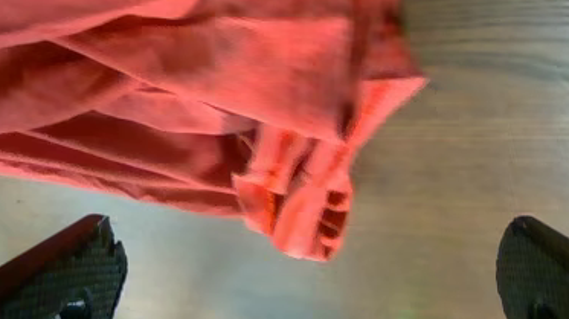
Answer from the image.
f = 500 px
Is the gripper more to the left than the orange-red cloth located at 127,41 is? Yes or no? No.
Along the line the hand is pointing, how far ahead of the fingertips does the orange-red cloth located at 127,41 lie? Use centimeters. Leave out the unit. 9.8
